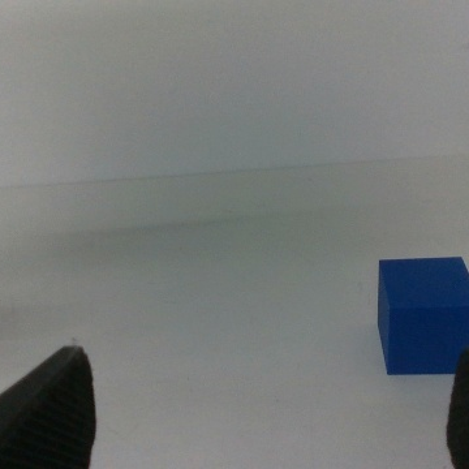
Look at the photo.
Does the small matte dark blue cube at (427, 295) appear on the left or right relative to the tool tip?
Pretty sure it's right.
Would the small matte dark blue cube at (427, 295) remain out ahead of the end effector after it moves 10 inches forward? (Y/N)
N
